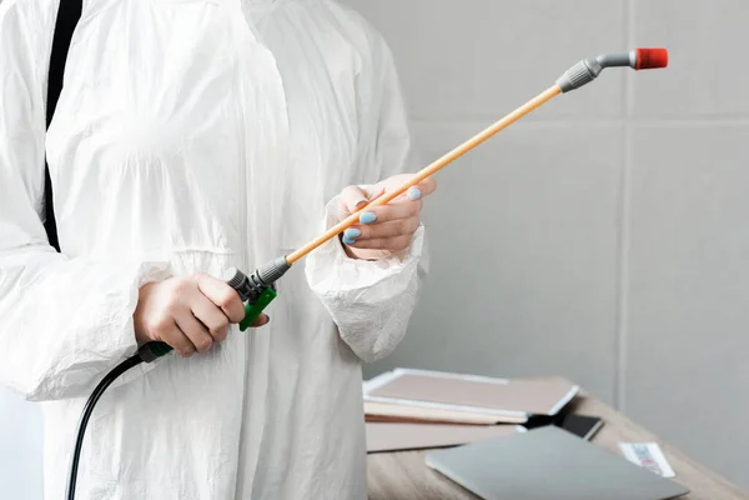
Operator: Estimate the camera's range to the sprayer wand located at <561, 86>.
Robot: approx. 1.37 m
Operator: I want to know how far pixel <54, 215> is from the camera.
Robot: approx. 1.58 m
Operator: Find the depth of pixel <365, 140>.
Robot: approx. 1.78 m
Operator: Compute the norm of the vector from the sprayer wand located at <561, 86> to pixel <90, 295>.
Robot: approx. 0.57 m
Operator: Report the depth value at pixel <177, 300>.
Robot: approx. 1.48 m
